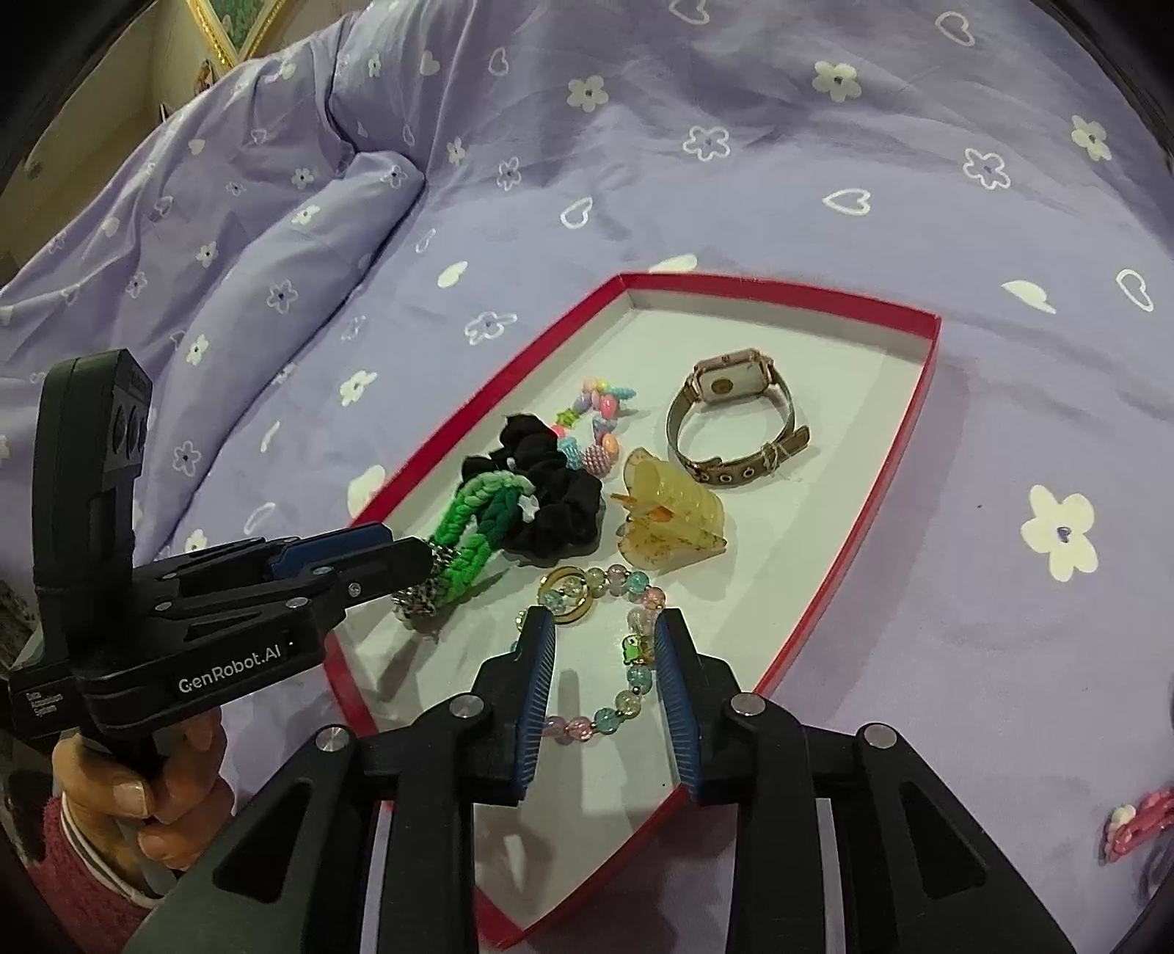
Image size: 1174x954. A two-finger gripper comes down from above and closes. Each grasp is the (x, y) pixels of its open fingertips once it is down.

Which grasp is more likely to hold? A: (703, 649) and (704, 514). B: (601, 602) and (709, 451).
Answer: B

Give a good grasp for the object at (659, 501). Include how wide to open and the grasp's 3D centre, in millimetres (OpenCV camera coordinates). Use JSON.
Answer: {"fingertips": [[587, 552], [764, 493]], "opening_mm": 70, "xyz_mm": [29, 8, 164]}

